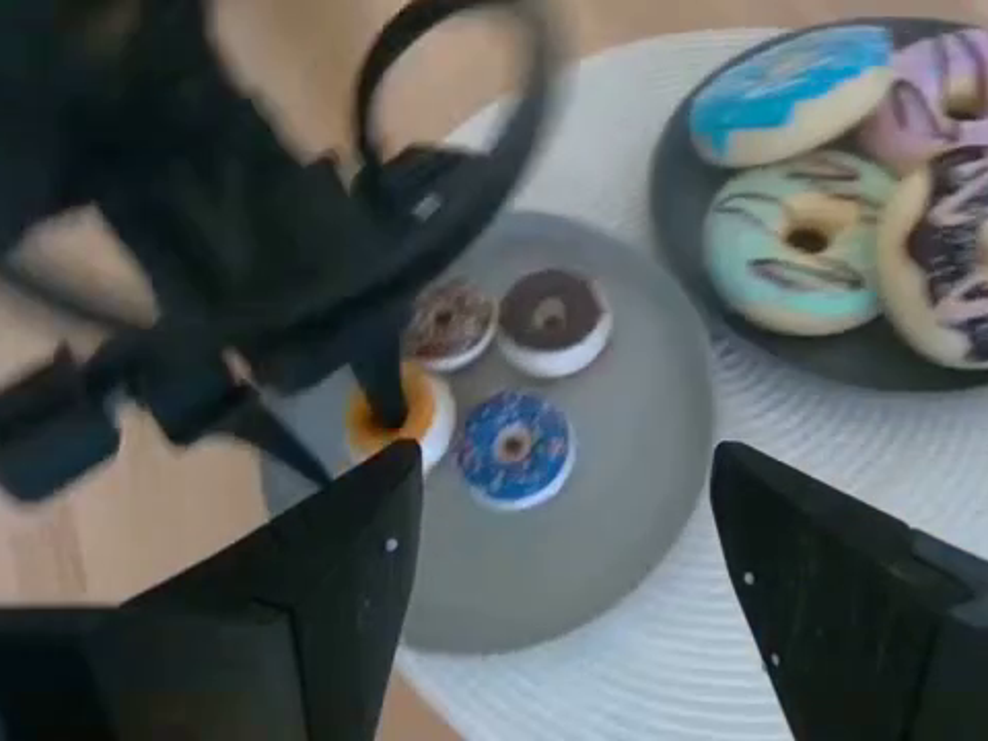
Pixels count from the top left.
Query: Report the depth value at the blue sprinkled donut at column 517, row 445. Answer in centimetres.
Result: ~26.9 cm
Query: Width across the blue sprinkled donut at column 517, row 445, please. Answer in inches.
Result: ~1.8 in
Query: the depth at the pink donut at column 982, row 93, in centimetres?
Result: ~28.3 cm
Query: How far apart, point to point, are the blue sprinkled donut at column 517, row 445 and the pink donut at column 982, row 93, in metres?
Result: ~0.248 m
